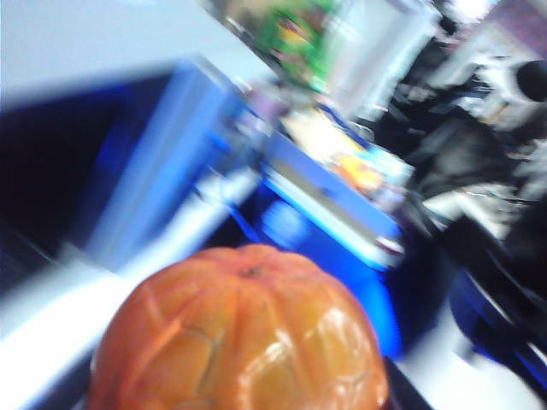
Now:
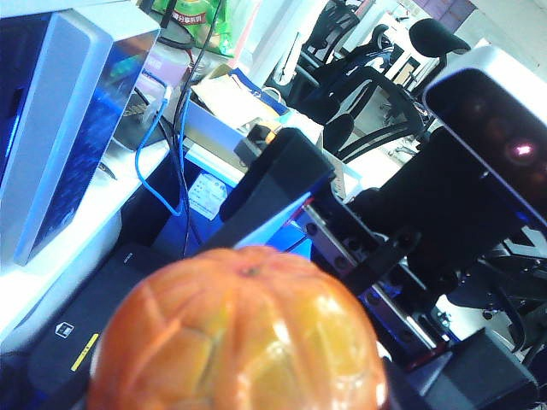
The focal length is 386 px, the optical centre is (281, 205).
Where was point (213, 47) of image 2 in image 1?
[304, 82]
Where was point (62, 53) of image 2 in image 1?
[182, 91]
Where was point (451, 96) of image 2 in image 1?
moved
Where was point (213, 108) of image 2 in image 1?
[297, 140]
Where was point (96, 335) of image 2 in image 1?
hidden
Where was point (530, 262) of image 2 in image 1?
out of view
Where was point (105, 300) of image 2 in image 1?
hidden
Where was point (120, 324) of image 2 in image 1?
on the gripper
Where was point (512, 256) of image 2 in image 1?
out of view
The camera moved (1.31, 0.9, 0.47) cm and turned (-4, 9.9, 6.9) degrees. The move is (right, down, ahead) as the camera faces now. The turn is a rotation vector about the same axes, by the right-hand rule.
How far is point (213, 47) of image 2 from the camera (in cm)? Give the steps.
Same point in image 1: (304, 82)
Lens distortion: small
Without the rotation = (304, 82) rotated by (4, -9.9, -6.9) degrees = (220, 53)
Shift in x = 220 - 213 = 7 px, too small to triangulate
Depth by eye ≈ 89.5 cm
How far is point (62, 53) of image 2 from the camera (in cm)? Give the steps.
Same point in image 1: (182, 91)
Lens distortion: small
Without the rotation = (182, 91) rotated by (4, -9.9, -6.9) degrees = (87, 71)
Shift in x = 87 - 62 = 25 px
Pixels from centre = 87 - 281 = -194 px
Depth = (focal length × move right - pixels from centre × move ahead) / shift = (386 × 1.31 - (-194) × 0.47) / 25 = (505.66 - (-91.18)) / 25 = 596.84 / 25 = 23.9 cm
